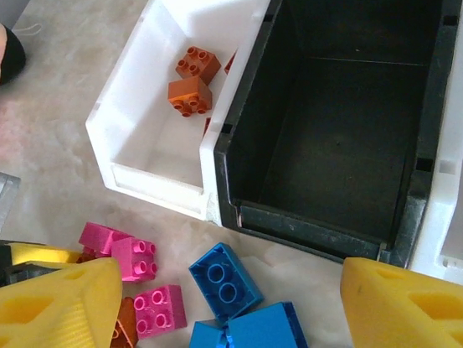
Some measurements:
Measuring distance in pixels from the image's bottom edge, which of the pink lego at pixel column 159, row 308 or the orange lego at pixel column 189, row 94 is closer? The pink lego
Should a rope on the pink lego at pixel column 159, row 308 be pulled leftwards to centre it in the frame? No
